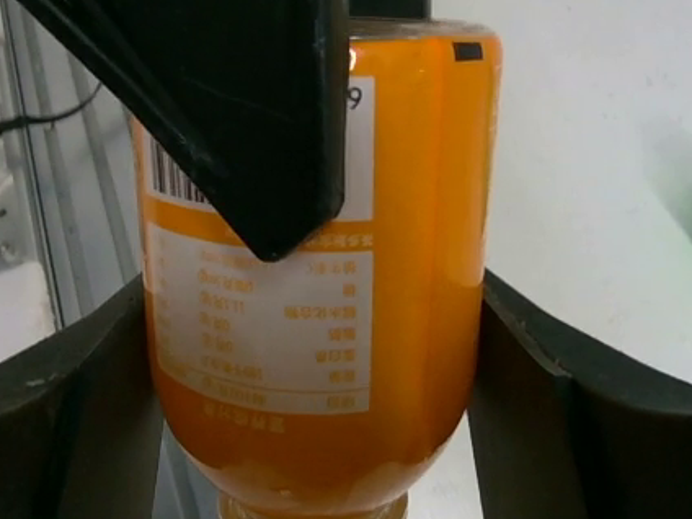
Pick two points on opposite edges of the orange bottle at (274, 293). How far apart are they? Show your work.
Physical span ≈ 6.1 cm
Edge pixels: (146, 293), (479, 293)
Span in pixels = 479 - 146 = 333 px
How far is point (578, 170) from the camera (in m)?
0.410
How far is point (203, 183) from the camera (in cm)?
9.3
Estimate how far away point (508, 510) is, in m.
0.103
